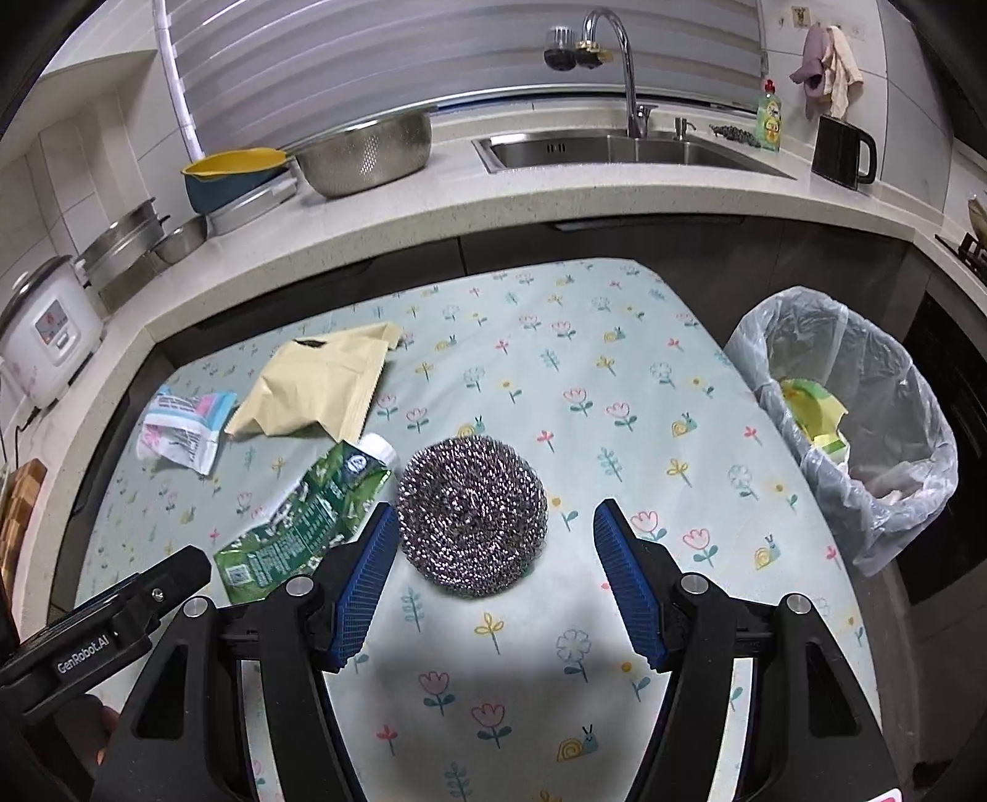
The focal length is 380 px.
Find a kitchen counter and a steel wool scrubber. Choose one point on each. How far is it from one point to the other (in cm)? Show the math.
Kitchen counter: pixel (432, 210), depth ≈ 37.5 cm
Steel wool scrubber: pixel (472, 515), depth ≈ 16.3 cm
Difference in the image plane ≈ 27.5 cm
Depth difference = 37.5 - 16.3 = 21.2 cm
Distance = √(difference in the image plane² + depth difference²) = √(27.5² + 21.2²) = 34.7 cm
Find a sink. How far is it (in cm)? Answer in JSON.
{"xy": [617, 150], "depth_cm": 71.2}
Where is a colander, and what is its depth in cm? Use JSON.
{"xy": [367, 155], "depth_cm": 45.6}
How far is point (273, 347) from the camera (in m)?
0.369
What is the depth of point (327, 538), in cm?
17.5
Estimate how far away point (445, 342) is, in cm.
31.3
